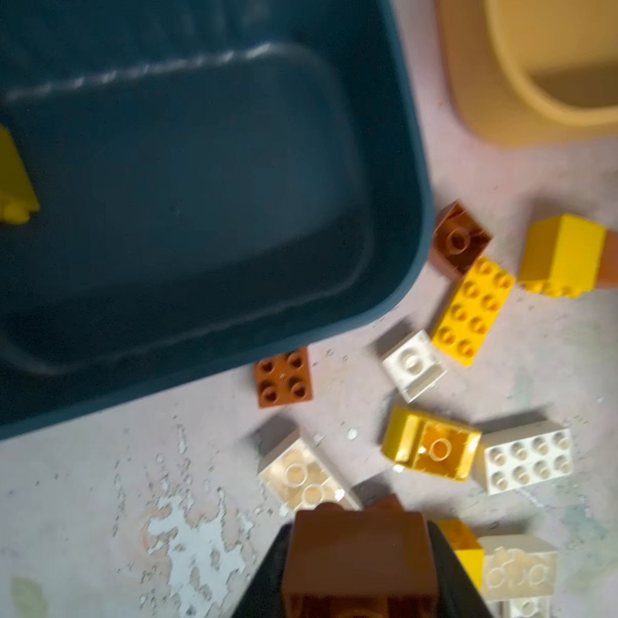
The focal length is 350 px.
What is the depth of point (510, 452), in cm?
23.2
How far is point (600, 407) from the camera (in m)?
0.267
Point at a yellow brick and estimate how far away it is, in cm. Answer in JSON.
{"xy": [478, 301], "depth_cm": 22.8}
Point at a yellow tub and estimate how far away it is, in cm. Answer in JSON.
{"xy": [560, 69], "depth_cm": 23.0}
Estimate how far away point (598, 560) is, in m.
0.280
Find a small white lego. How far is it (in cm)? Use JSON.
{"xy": [412, 365], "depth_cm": 22.7}
